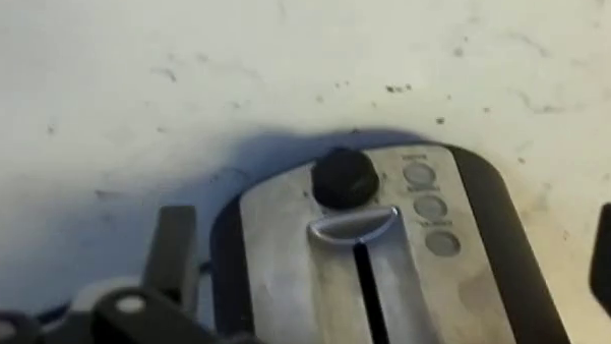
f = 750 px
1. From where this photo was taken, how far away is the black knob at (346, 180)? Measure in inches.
It's roughly 13.0 inches from the lens.
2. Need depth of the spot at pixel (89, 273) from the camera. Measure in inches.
The depth is 15.7 inches.
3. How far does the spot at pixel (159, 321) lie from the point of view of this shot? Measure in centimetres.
Its depth is about 10.9 centimetres.
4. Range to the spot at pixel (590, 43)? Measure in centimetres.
33.9 centimetres or so.
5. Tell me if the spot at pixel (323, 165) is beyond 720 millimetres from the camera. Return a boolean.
False
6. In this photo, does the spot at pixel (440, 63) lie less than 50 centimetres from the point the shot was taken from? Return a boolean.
True
